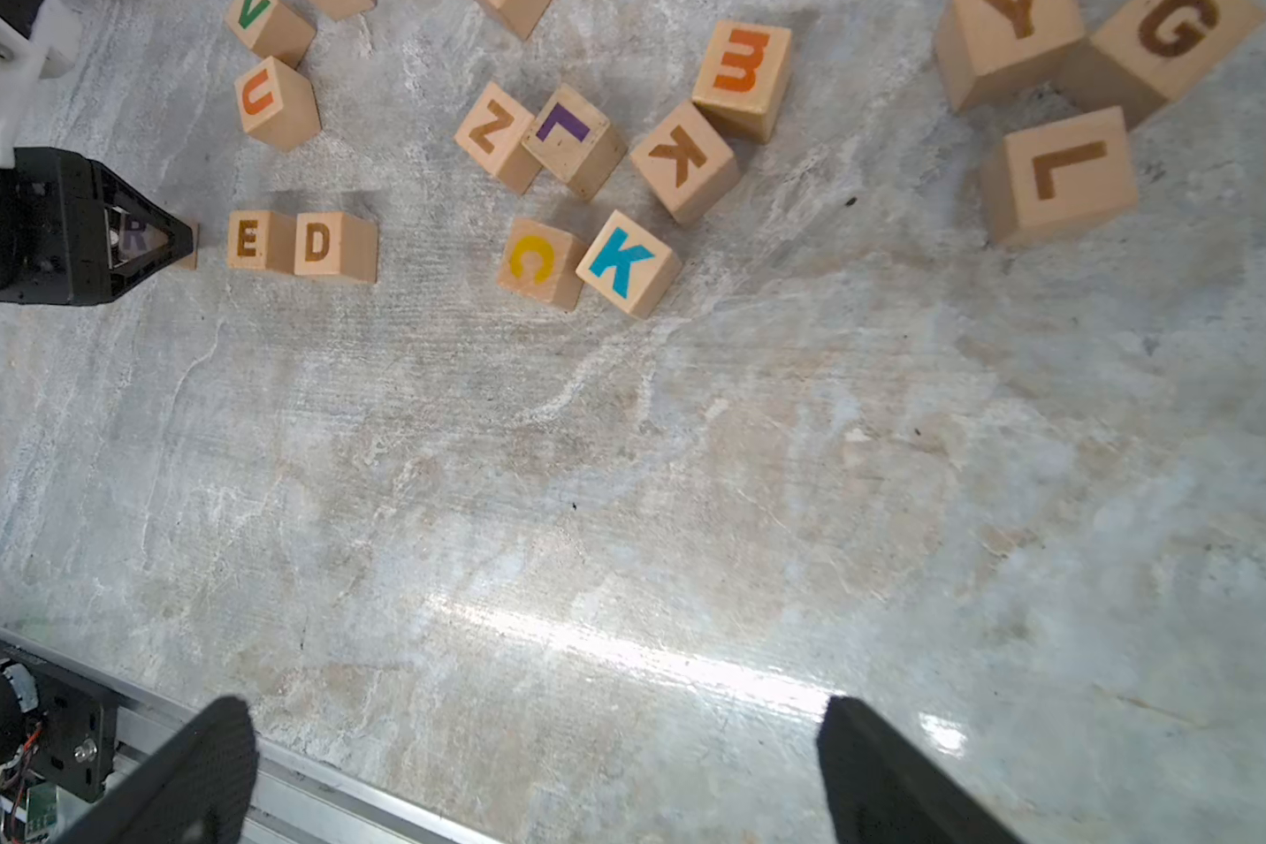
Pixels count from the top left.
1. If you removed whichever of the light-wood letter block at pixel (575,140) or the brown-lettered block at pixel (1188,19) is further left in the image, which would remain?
The brown-lettered block
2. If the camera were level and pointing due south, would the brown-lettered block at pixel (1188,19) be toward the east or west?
West
